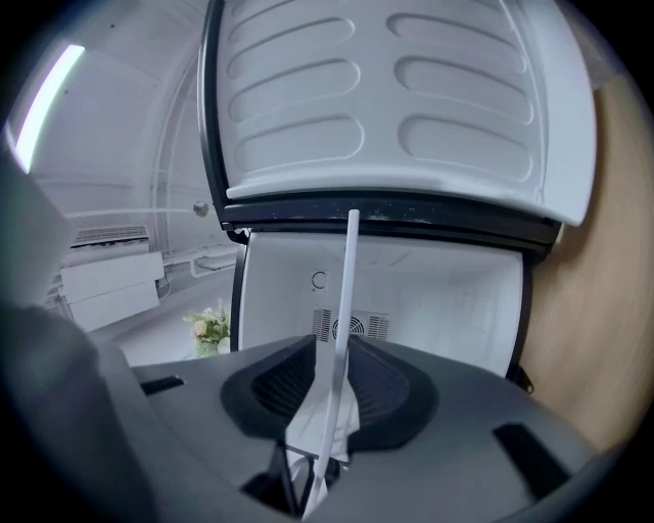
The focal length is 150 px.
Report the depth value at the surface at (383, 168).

Looks like 4.1 inches.

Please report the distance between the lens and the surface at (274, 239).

8.2 inches or so.

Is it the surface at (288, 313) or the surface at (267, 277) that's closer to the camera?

The surface at (267, 277), by the look of it.

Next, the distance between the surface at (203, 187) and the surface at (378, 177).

About 123.5 inches apart.

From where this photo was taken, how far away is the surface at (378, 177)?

Roughly 4.2 inches from the viewpoint.

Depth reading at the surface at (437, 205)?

The surface at (437, 205) sits about 4.1 inches away.

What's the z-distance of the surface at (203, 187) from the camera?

Its depth is about 78.9 inches.

